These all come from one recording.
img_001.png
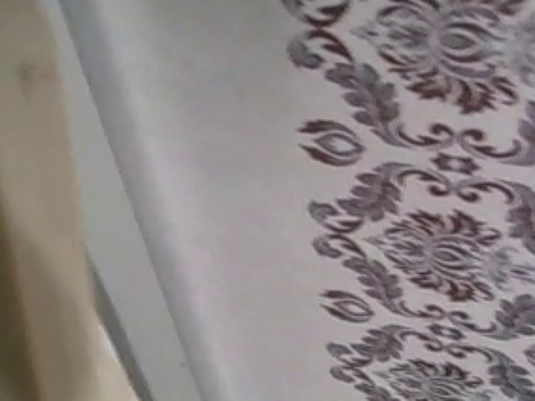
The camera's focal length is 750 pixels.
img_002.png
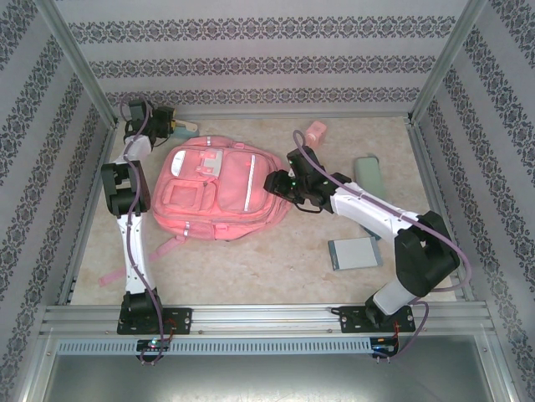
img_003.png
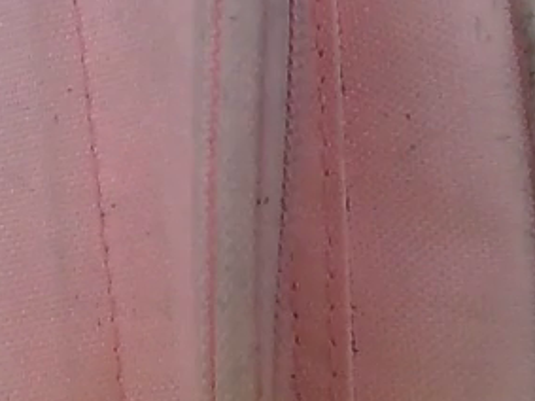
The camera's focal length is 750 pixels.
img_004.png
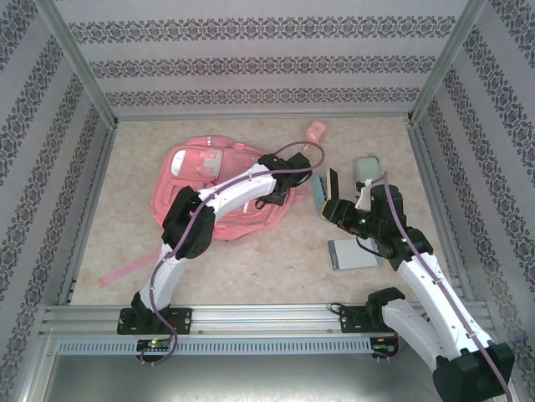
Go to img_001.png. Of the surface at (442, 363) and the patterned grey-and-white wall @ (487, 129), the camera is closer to the patterned grey-and-white wall @ (487, 129).
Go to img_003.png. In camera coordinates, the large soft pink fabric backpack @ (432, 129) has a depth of 8.8 centimeters.
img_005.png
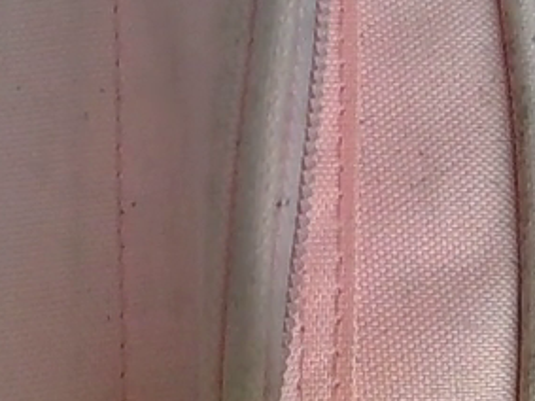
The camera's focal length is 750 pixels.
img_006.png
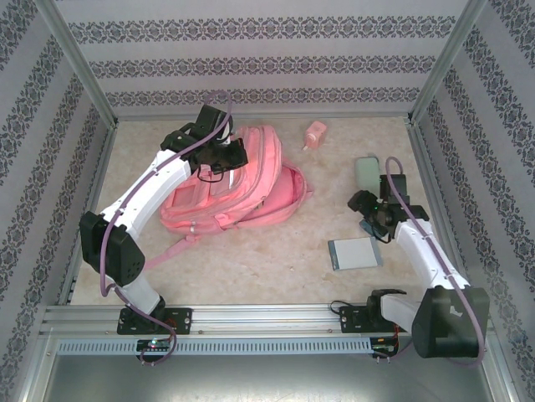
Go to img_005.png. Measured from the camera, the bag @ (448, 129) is 10.6 centimeters away.
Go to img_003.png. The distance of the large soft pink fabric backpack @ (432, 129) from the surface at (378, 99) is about 0.7 centimeters.
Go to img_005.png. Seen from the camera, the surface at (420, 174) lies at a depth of 10.5 centimeters.
